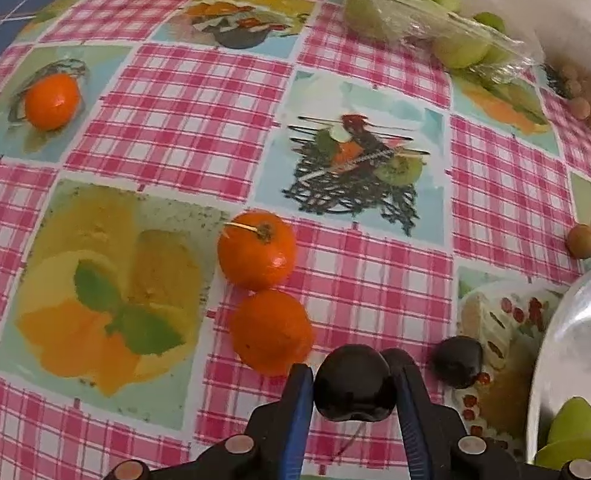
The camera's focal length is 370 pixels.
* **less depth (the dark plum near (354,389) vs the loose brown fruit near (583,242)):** The dark plum
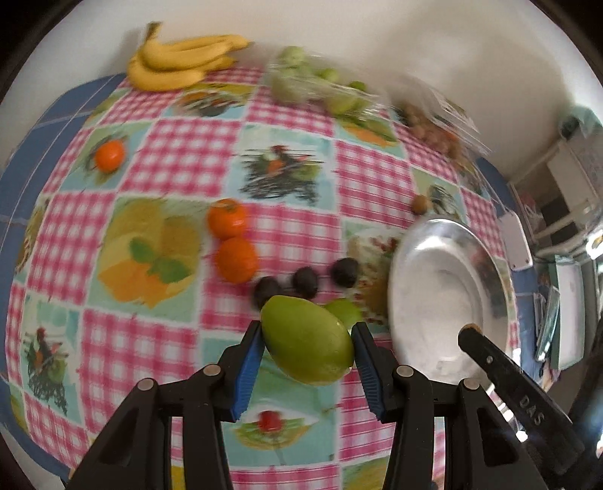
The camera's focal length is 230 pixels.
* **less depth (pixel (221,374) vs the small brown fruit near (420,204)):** Pixel (221,374)
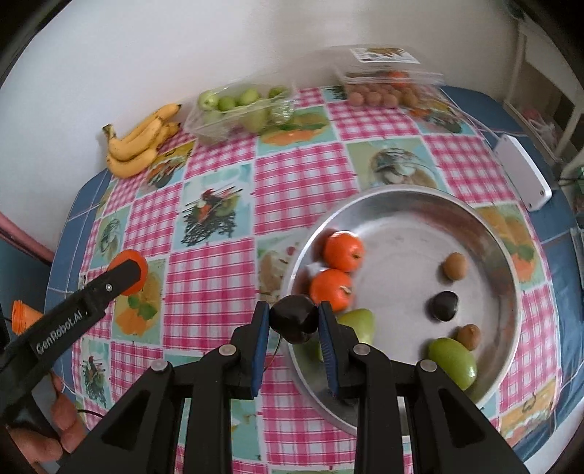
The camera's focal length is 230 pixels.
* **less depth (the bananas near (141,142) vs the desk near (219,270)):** The desk
